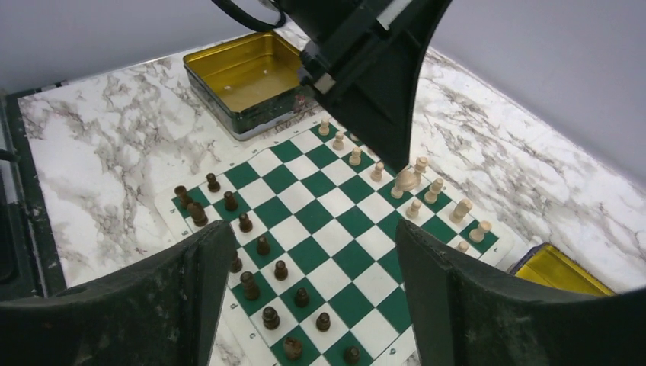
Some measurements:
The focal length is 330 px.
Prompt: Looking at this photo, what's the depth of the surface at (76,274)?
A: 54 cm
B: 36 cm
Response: B

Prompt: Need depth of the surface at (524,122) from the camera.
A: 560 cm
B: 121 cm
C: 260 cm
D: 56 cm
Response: D

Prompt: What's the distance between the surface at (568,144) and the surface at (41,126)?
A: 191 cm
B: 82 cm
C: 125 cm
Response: B

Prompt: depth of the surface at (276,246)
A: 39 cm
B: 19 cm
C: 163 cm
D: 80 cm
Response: A

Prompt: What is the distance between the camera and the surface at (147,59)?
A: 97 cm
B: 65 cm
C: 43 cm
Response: B

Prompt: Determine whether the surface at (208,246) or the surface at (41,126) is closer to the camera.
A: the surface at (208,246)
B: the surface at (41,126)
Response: A

